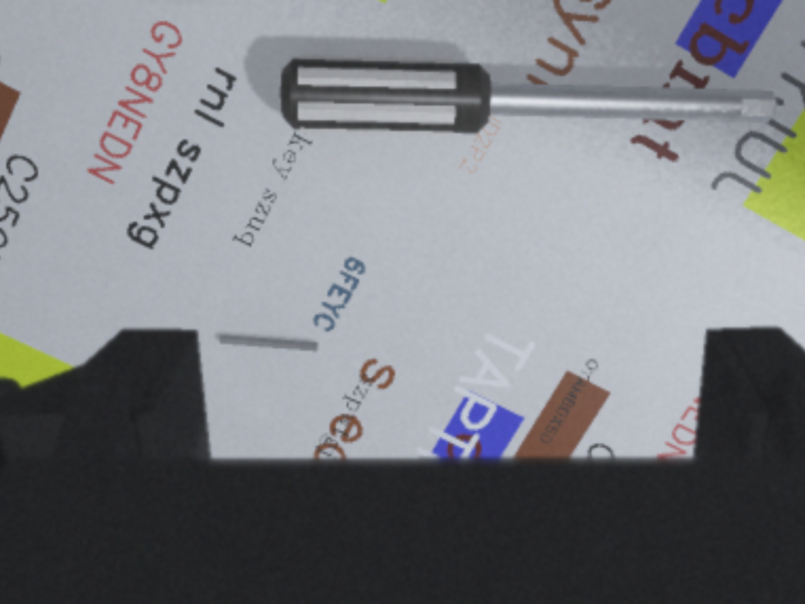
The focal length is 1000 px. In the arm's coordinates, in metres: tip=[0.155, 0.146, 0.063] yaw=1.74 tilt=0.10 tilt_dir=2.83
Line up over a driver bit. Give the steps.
Driver bit: at (269, 343)
Going straight down, the gripper lands at: (427, 184)
Error right in the image ≈ -0.049 m
Error up in the image ≈ -0.048 m
Image right, in the arm's axes = (cos(yaw), sin(yaw)) = (cos(1.74), sin(1.74)) = (-0.168, 0.986)
Image up, in the arm's axes = (-sin(yaw), cos(yaw)) = (-0.986, -0.168)
Move = error right * image right + error up * image up = -0.049 * (-0.168, 0.986) + (-0.048) * (-0.986, -0.168) = (0.056, -0.040) m
Target = tip + move = (0.155, 0.146) + (0.056, -0.040) = (0.211, 0.106) m
Distance to move = sqrt(0.056^2 + (-0.040)^2) = 0.069 m
Lined up already (within 0.02 m)? 0.069 >= 0.02, so no
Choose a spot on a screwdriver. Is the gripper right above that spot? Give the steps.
Screwdriver: at (470, 98)
Going straight down, the gripper lands at: (427, 184)
Error right in the image ≈ 0.012 m
Error up in the image ≈ 0.028 m
Image right, in the arm's axes = (cos(yaw), sin(yaw)) = (cos(1.74), sin(1.74)) = (-0.168, 0.986)
Image up, in the arm's axes = (-sin(yaw), cos(yaw)) = (-0.986, -0.168)
Move = error right * image right + error up * image up = 0.012 * (-0.168, 0.986) + 0.028 * (-0.986, -0.168) = (-0.030, 0.007) m
Target = tip + move = (0.155, 0.146) + (-0.030, 0.007) = (0.125, 0.153) m
Distance to move = sqrt((-0.030)^2 + 0.007^2) = 0.031 m
Lined up (within 0.02 m)? 0.031 >= 0.02, so no
